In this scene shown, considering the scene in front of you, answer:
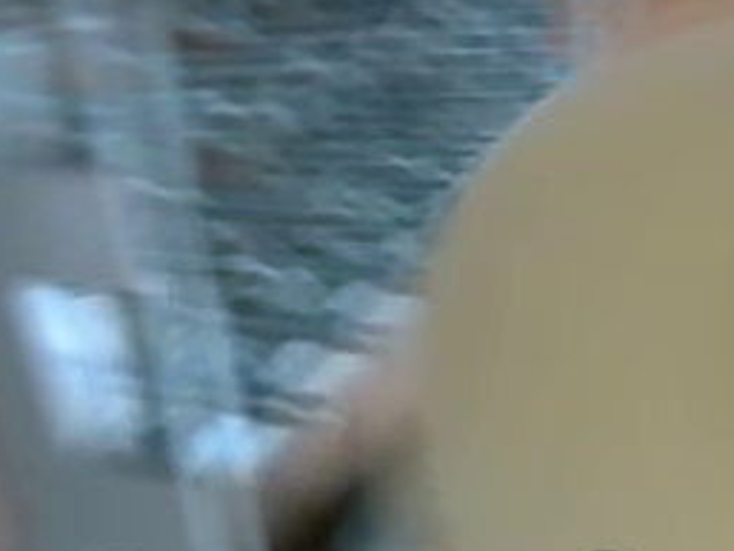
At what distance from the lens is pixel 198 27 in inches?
14.63

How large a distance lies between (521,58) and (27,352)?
1.490ft

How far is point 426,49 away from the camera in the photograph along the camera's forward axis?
20.82 inches

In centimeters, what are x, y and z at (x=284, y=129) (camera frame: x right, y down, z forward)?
(-3.8, -6.7, 42.9)

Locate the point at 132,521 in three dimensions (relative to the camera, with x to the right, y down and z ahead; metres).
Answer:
(-0.073, 0.076, 0.287)

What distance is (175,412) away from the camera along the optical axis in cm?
26.6

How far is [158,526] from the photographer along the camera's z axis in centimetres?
28.4

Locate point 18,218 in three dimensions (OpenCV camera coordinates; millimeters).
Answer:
(-96, -16, 255)

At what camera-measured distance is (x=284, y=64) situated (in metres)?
0.423

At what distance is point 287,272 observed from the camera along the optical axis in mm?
435

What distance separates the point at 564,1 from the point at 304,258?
31.4 cm

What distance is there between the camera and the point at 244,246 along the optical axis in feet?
1.357

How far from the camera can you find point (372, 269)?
1.560ft

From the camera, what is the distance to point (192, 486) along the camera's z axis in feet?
0.891
